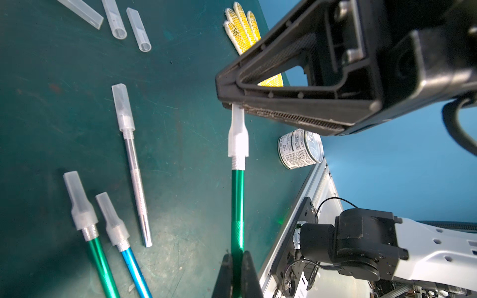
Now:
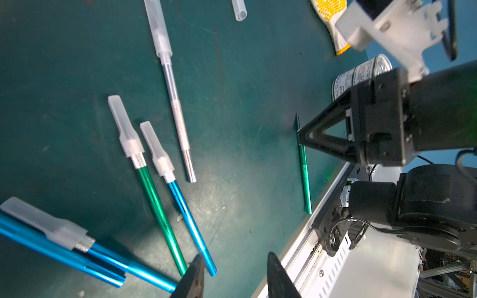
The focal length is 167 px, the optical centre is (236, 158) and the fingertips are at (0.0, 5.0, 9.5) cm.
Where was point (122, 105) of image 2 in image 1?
[79, 179]
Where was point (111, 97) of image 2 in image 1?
[68, 174]
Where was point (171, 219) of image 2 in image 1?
[122, 291]
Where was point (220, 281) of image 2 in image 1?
out of view
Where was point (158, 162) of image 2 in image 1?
[112, 231]
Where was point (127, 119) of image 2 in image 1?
[82, 192]
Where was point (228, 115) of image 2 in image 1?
[187, 176]
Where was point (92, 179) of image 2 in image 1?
[31, 259]
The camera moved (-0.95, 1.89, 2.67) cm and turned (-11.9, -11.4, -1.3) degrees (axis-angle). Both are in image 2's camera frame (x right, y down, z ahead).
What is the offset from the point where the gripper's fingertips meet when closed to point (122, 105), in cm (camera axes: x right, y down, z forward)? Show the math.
Same point in image 1: (79, 179)
Lens distortion: small, but non-square pixels can throw off triangulation
Depth ≈ 11.8 cm
Right of the camera ≈ -8.0 cm
Down from the camera ≈ -3.5 cm
Offset = (right, down, depth) - fingertips = (-8.0, -3.5, 11.8) - (0.0, 5.0, 9.5) = (-8.0, -8.5, 2.3) cm
Between the fingers? no
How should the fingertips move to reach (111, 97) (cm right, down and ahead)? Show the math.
Same point in image 1: (68, 174)
Lens distortion: small, but non-square pixels can throw off triangulation
Depth ≈ 11.5 cm
Right of the camera ≈ -8.6 cm
Down from the camera ≈ -3.9 cm
Offset = (right, down, depth) - fingertips = (-8.6, -3.9, 11.5) - (0.0, 5.0, 9.5) = (-8.6, -8.9, 2.0) cm
Between the fingers? no
